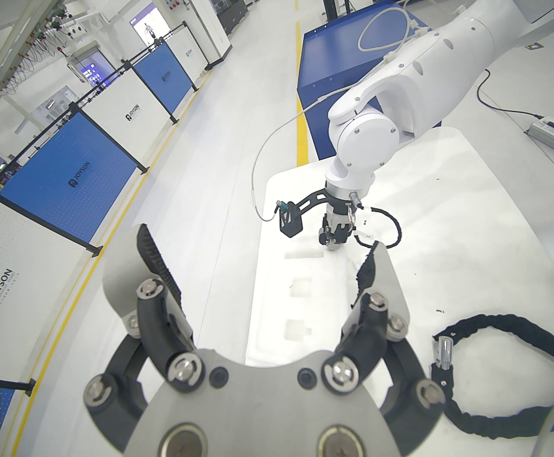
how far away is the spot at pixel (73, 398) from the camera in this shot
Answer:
1.38 meters.
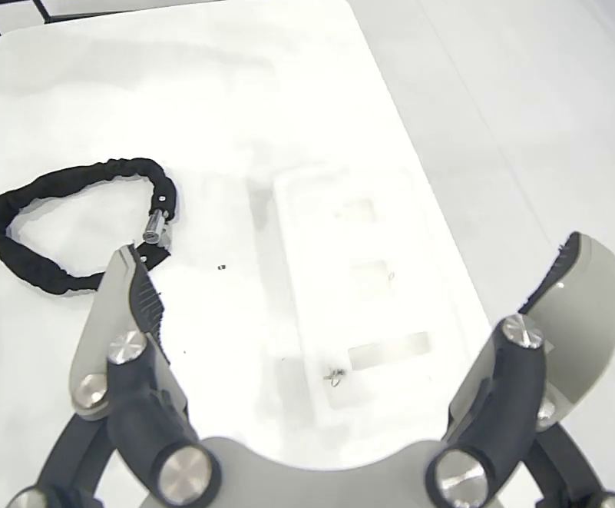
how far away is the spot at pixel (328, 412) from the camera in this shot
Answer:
0.39 meters.
